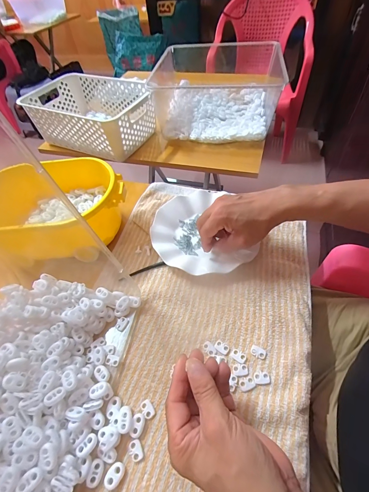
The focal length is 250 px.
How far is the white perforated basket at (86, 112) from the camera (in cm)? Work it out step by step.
Edges: (16, 102), (155, 119)
Physical size ≈ 36.7 cm
Size in the image = √((155 - 16)² + (119 - 102)²) = 140 px
Distance = focal length × physical size / size in the image = 250 × 36.7 / 140 = 65.5 cm
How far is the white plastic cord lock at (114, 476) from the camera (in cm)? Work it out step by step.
Edges: (122, 463), (106, 489)
Physical size ≈ 3.1 cm
Size in the image = √((122 - 106)² + (489 - 463)²) = 31 px
Distance = focal length × physical size / size in the image = 250 × 3.1 / 31 = 25.0 cm
